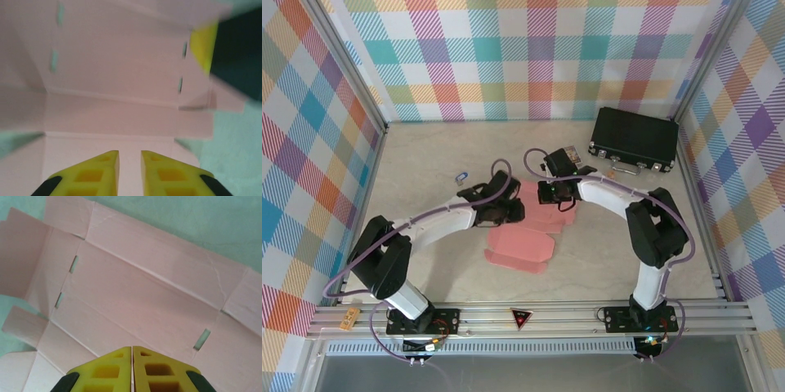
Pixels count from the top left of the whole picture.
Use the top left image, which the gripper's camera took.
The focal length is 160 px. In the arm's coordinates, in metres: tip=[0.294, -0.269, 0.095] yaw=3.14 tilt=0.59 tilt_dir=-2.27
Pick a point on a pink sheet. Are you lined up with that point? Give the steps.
Pink sheet: pixel (119, 73)
Going straight down, the gripper lands at: (98, 131)
Offset right in the image ≈ 0.022 m
Offset up in the image ≈ 0.061 m
Image right, in the arm's axes = (cos(yaw), sin(yaw)) = (cos(3.14), sin(3.14)) = (-1.000, 0.002)
Image up, in the arm's axes = (-sin(yaw), cos(yaw)) = (-0.002, -1.000)
Move = offset right · image right + offset up · image up = 0.022 · (-1.000, 0.002) + 0.061 · (-0.002, -1.000) = (-0.022, -0.061) m
New position = tip + move = (0.294, -0.269) + (-0.022, -0.061) = (0.272, -0.330) m
Length of the move = √((-0.022)² + (-0.061)²) = 0.065 m
Lined up (within 0.02 m)? 0.065 ≥ 0.02, so no
